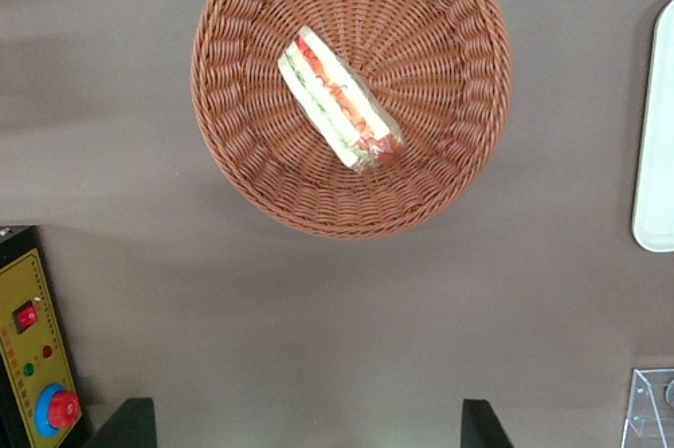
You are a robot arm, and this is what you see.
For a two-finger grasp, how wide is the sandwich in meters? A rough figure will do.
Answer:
0.05 m
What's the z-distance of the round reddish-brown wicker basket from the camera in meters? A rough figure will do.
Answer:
0.53 m
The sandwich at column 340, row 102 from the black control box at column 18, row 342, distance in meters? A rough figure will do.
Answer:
0.42 m
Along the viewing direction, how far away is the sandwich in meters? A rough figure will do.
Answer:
0.44 m
